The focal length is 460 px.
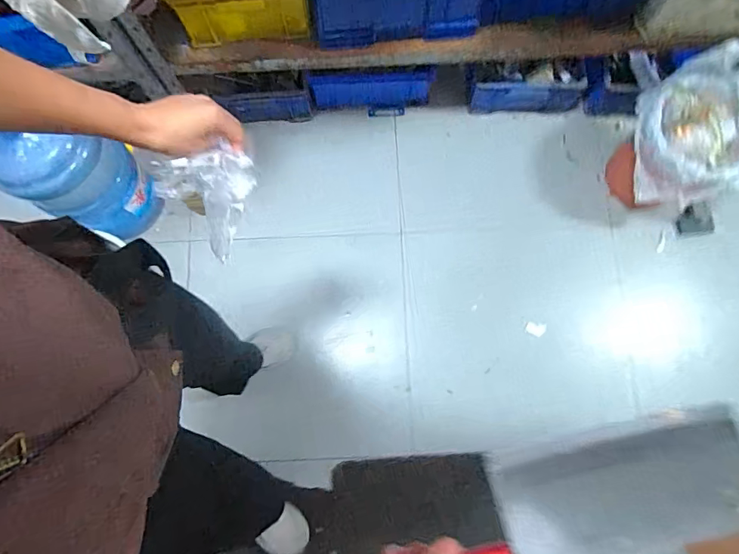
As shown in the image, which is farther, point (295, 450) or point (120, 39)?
point (295, 450)

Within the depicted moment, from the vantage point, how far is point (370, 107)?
1.35 metres

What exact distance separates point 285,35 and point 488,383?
95.8 cm

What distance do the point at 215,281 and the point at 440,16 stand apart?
844 mm

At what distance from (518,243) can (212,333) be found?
86.1 centimetres

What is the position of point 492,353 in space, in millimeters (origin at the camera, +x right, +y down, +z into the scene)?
(319, 199, 1177)

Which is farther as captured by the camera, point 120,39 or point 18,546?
point 120,39

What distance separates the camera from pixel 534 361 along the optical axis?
116.5cm

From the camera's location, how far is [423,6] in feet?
3.22

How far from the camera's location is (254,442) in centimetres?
115.3

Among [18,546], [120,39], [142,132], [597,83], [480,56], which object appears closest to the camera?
[18,546]

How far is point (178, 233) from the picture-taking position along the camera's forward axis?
1262mm

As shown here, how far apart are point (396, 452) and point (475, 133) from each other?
3.011ft

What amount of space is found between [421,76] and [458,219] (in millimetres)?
397

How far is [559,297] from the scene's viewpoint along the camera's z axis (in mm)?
1245

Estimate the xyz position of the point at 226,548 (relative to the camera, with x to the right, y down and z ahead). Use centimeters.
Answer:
(-32.5, 62.0, 103.3)

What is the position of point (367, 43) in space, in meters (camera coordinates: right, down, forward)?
(-0.004, -0.532, 1.051)

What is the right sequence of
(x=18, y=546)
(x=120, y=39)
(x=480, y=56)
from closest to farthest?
(x=18, y=546), (x=120, y=39), (x=480, y=56)

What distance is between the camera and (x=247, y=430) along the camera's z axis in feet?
3.80

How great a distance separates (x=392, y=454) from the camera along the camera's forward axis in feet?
3.78

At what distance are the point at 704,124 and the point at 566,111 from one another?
1.212 feet

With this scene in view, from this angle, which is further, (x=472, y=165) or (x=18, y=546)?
(x=472, y=165)

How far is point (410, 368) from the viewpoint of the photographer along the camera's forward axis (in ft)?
3.95
